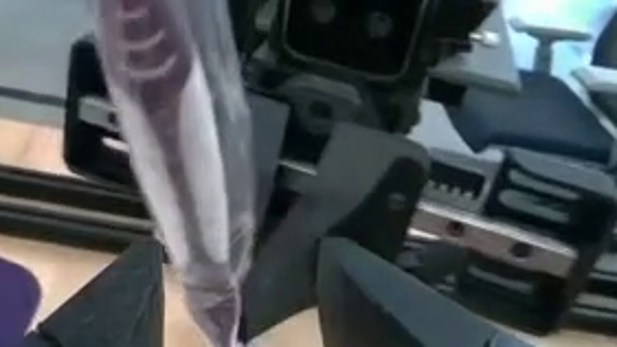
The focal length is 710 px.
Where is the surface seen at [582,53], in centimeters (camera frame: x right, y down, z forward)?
(84.8, -38.3, 242.8)

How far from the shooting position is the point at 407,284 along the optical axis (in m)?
0.091

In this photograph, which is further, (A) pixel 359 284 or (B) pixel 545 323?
(B) pixel 545 323

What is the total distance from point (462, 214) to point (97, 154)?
0.132 meters

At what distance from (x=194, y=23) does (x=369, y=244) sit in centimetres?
13.7

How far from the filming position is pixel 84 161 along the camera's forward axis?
0.264 metres

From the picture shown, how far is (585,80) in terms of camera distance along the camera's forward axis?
1.891m

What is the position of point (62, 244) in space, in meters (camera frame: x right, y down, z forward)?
(-0.206, 0.061, 0.574)

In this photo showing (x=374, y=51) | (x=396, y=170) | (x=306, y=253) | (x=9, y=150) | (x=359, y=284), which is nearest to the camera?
(x=359, y=284)

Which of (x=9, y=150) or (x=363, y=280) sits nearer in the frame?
(x=363, y=280)

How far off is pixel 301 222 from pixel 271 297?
2.4cm

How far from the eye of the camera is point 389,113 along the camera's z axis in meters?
0.244

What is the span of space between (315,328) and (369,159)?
0.389 meters

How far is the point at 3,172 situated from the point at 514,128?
1645 millimetres

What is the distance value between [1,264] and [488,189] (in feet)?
1.387

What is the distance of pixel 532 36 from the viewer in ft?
8.203

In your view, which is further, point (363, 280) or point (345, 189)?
point (345, 189)

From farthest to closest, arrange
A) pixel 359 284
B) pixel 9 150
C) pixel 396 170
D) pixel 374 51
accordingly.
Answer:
pixel 9 150 → pixel 374 51 → pixel 396 170 → pixel 359 284

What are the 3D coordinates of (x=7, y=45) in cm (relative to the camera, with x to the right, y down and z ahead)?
(-117.0, -50.1, 260.2)

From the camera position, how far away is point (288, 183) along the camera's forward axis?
9.51 inches

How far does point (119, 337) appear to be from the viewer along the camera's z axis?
7.2 centimetres

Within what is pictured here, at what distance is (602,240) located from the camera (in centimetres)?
23.3

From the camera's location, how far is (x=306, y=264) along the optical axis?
196 mm
